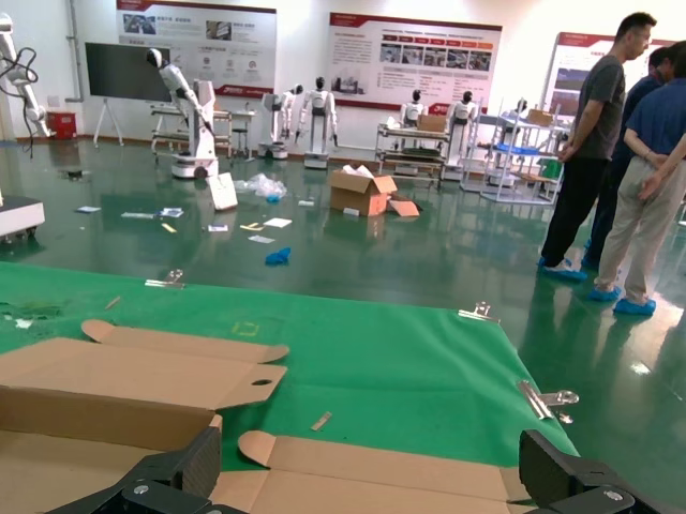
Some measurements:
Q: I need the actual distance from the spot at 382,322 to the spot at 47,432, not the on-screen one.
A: Straight line: 48.3 centimeters.
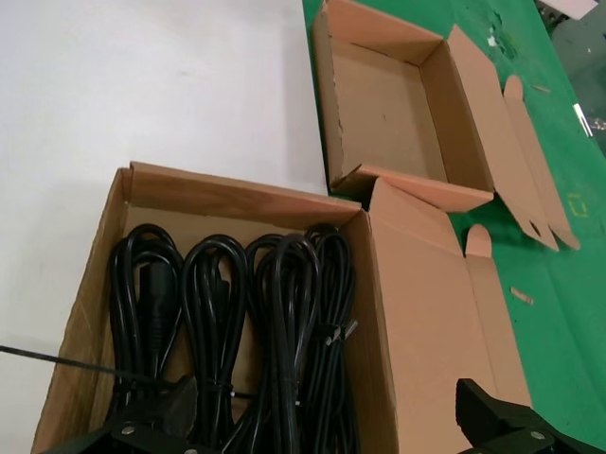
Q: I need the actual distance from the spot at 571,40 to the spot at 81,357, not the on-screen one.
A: Straight line: 373.1 centimeters.
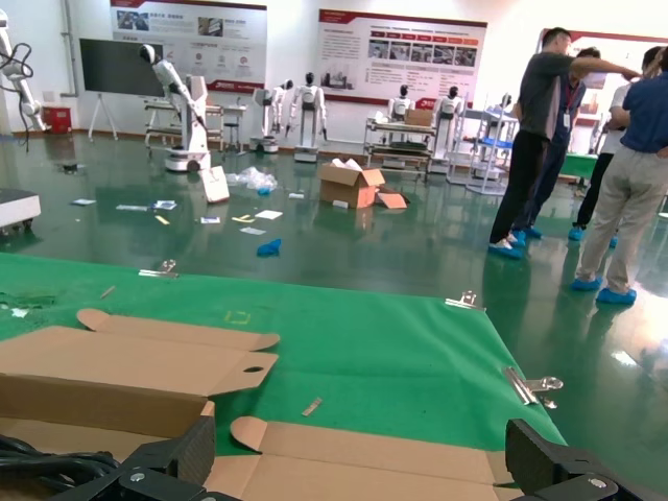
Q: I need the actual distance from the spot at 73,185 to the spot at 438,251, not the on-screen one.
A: Straight line: 366.9 centimeters.
